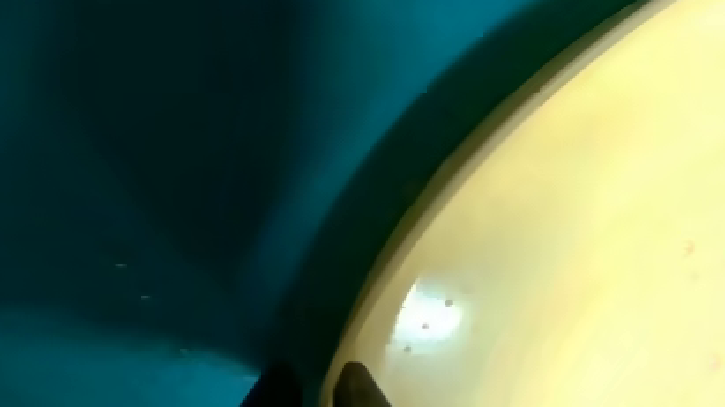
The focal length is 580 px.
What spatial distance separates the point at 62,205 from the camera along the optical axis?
0.082 metres

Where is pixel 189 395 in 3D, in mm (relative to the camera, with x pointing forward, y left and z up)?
(98, 30, -33)

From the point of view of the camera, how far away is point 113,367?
0.306 feet

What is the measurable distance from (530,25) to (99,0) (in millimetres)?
59

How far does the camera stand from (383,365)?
95 mm

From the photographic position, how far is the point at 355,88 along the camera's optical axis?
81mm

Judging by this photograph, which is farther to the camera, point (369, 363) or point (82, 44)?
point (369, 363)

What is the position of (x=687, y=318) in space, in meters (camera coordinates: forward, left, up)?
(0.107, -0.058, -0.020)

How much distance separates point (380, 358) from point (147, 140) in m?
0.051

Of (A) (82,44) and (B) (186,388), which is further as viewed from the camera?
(B) (186,388)

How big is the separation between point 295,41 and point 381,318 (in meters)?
0.045

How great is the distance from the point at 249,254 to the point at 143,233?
0.65 inches

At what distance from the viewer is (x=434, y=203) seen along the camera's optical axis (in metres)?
0.089

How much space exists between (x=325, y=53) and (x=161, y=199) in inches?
1.29

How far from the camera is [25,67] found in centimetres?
7.4

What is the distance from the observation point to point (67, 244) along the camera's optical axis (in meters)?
0.084

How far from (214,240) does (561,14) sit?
61mm

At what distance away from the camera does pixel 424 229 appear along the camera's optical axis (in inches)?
3.54

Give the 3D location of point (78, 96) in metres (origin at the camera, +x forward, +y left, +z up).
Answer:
(0.077, 0.040, 0.015)

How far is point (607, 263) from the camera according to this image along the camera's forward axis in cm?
9.9

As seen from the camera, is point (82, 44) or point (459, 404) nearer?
point (82, 44)
